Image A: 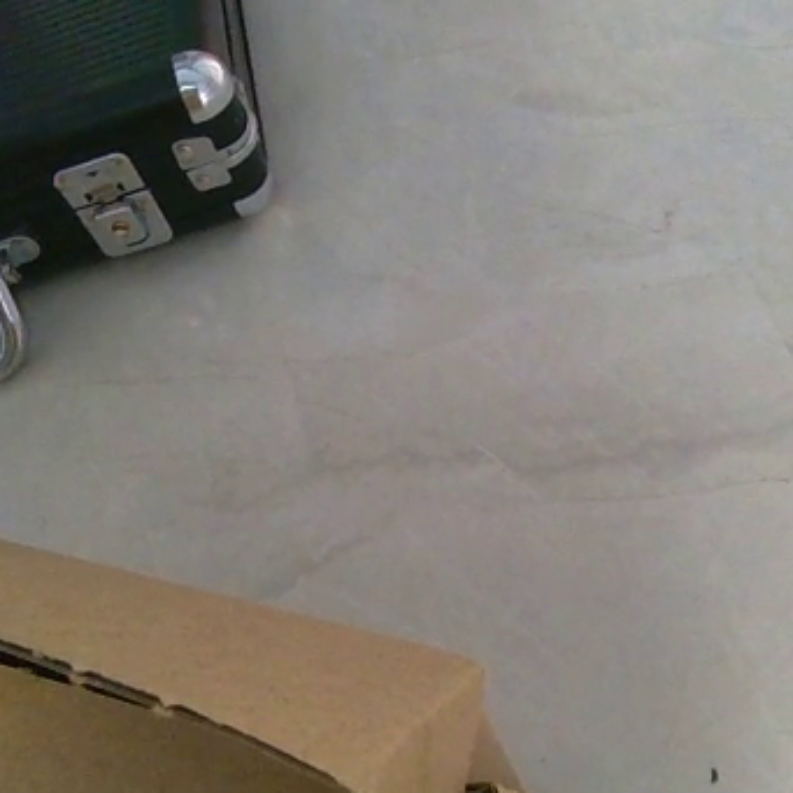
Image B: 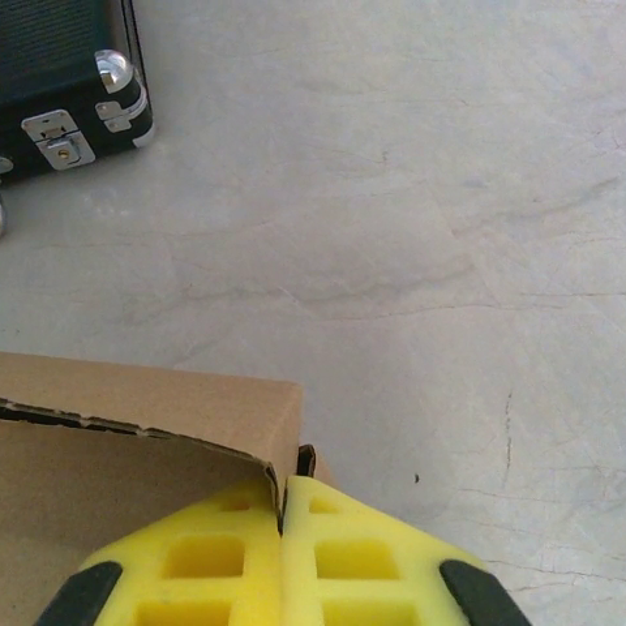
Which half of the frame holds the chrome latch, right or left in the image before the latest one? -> left
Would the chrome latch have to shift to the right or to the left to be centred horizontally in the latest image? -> right
